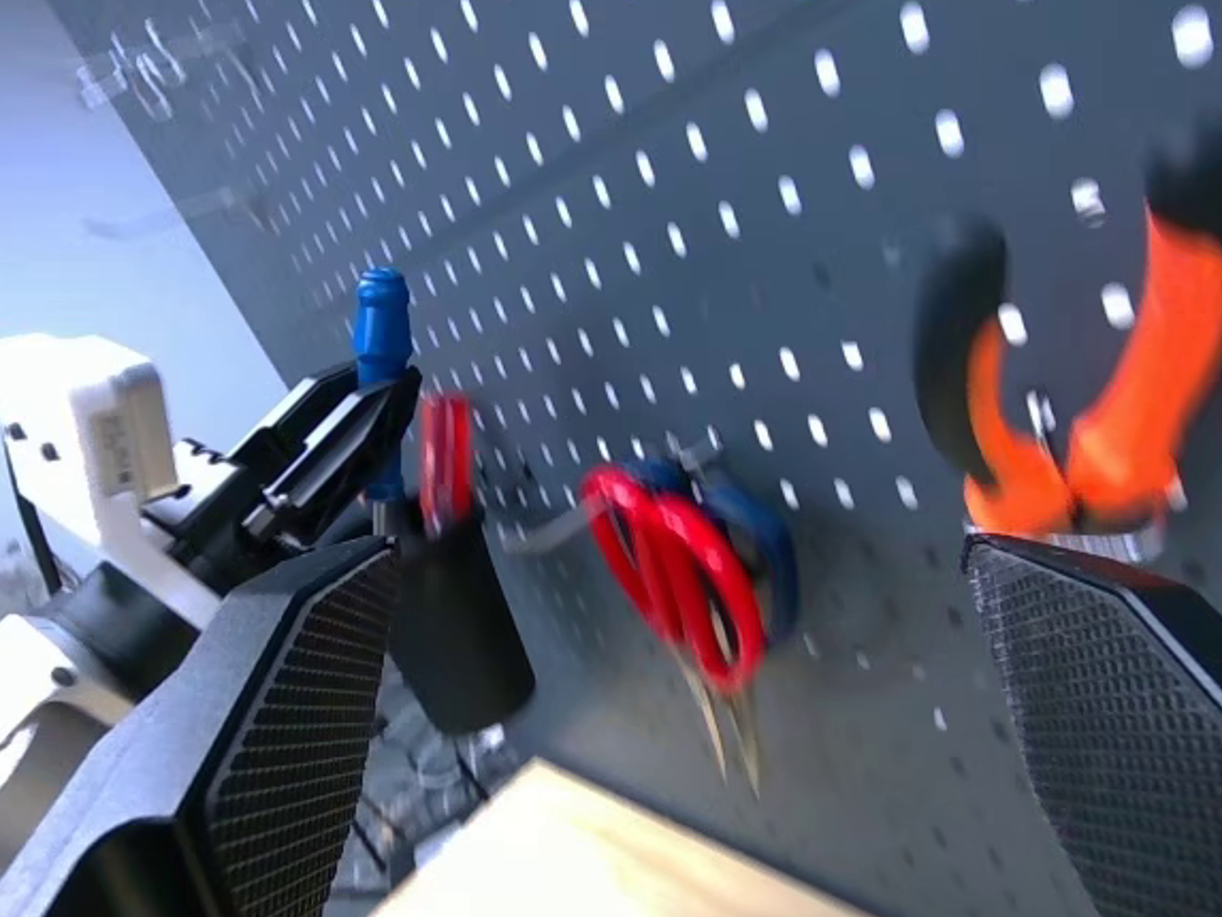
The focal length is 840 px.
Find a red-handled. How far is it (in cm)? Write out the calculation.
Pixel: (444, 457)
Endpoints: (421, 462), (474, 462)
Size in pixels = 474 − 421 = 53 px
True size ≈ 2.5 cm
Distance = focal length × true size ÷ size in pixels = 840 × 2.5 ÷ 53 = 39.6 cm
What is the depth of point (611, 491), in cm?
28.9
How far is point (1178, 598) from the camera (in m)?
0.075
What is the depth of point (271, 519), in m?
0.272
